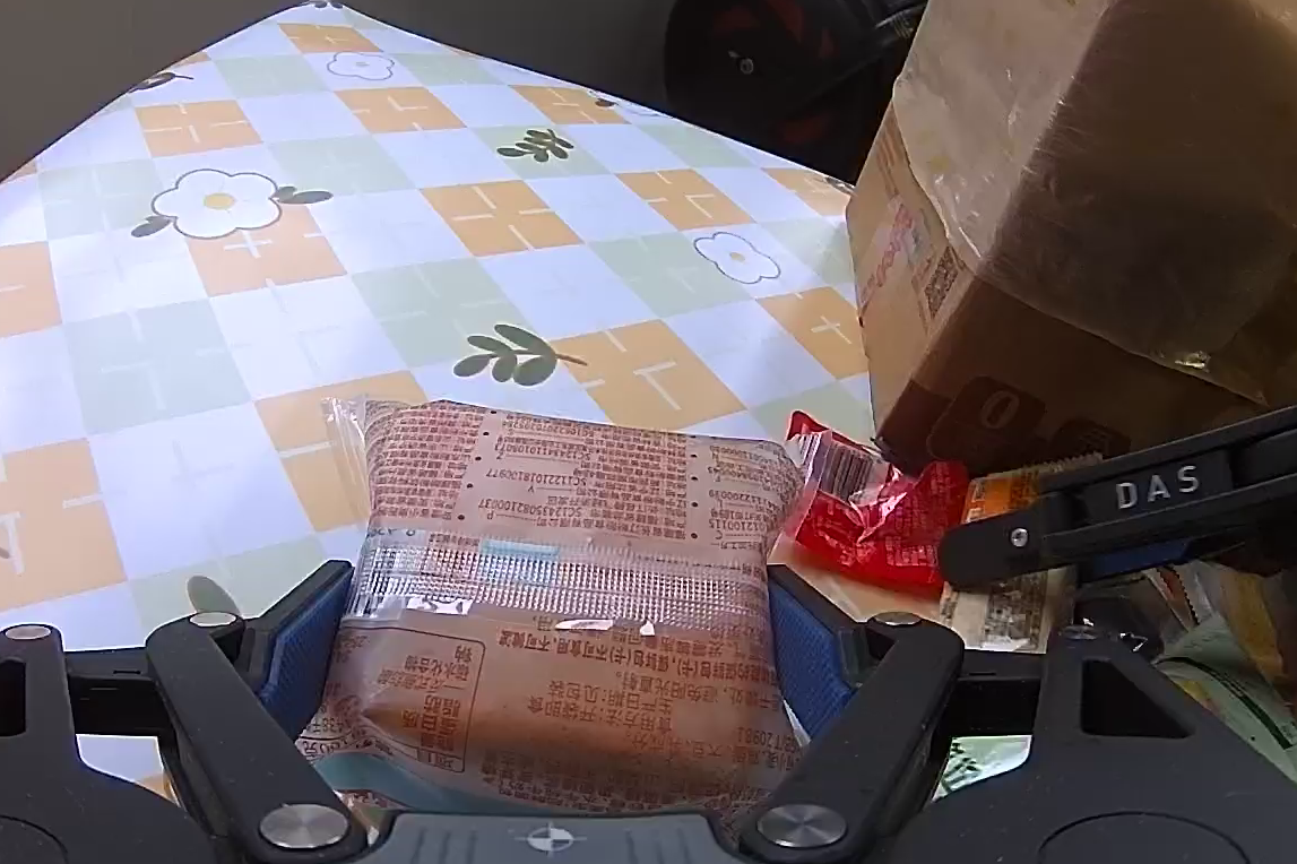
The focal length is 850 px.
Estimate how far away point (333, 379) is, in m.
0.27
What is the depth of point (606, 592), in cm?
12.9
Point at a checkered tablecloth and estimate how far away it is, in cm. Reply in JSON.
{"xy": [231, 293], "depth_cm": 28.5}
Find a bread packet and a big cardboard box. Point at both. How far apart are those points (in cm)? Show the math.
Bread packet: pixel (570, 519), depth ≈ 13.8 cm
Big cardboard box: pixel (1079, 202), depth ≈ 22.2 cm
Gap across the image ≈ 17.5 cm
Depth gap = 22.2 − 13.8 = 8.4 cm
Total distance = √(gap across the image² + depth gap²) = √(17.5² + 8.4²) = 19.4 cm
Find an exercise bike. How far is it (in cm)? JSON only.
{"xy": [807, 33], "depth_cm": 117.8}
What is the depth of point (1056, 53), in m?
0.21
